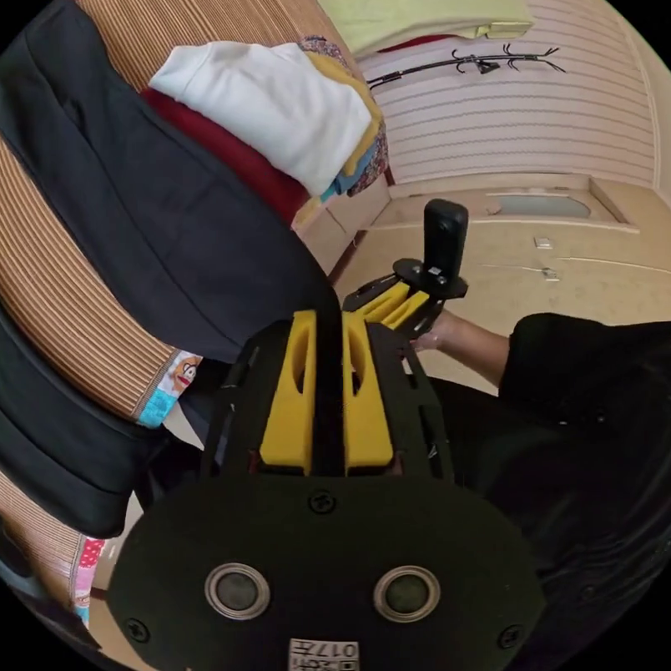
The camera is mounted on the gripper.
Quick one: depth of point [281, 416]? Somewhere near 2.9 in.
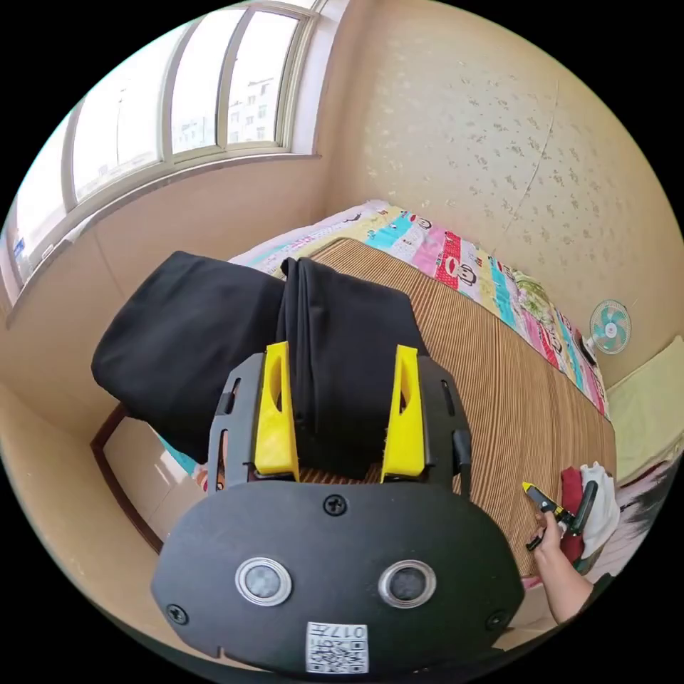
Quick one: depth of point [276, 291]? Somewhere near 12.1 in.
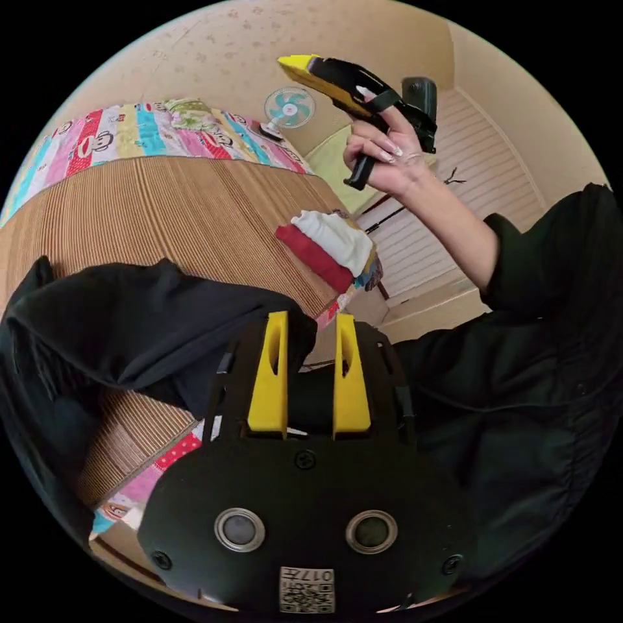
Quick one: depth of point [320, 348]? Somewhere near 56.8 in.
